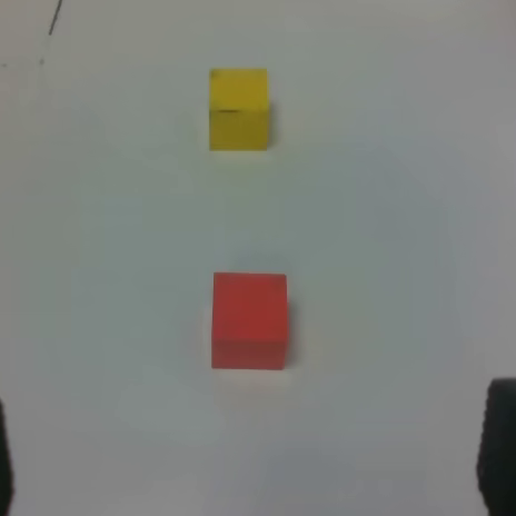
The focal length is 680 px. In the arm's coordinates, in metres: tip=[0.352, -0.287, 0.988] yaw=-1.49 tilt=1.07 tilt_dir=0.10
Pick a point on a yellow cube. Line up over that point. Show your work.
Yellow cube: at (238, 109)
Where the gripper would land: below the image
Gap right in the image: about 0.016 m
Gap up in the image: about 0.299 m
Image right, in the arm's axes = (cos(yaw), sin(yaw)) = (cos(-1.49), sin(-1.49)) = (0.081, -0.997)
Image up, in the arm's axes = (-sin(yaw), cos(yaw)) = (0.997, 0.081)
Move = gap right * image right + gap up * image up = 0.016 * (0.081, -0.997) + 0.299 * (0.997, 0.081) = (0.299, 0.008) m
Goal = tip + move = (0.352, -0.287) + (0.299, 0.008) = (0.651, -0.279) m
Length of the move = sqrt(0.299^2 + 0.008^2) = 0.299 m
Lined up already (within 0.02 m)? 0.299 >= 0.02, so no
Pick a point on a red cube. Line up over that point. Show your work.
Red cube: at (249, 321)
Where the gripper would land: below the image
Gap right in the image: about 0.015 m
Gap up in the image: about 0.139 m
Image right, in the arm's axes = (cos(yaw), sin(yaw)) = (cos(-1.49), sin(-1.49)) = (0.081, -0.997)
Image up, in the arm's axes = (-sin(yaw), cos(yaw)) = (0.997, 0.081)
Move = gap right * image right + gap up * image up = 0.015 * (0.081, -0.997) + 0.139 * (0.997, 0.081) = (0.140, -0.004) m
Goal = tip + move = (0.352, -0.287) + (0.140, -0.004) = (0.492, -0.291) m
Length of the move = sqrt(0.140^2 + (-0.004)^2) = 0.140 m
Lined up already (within 0.02 m)? 0.140 >= 0.02, so no
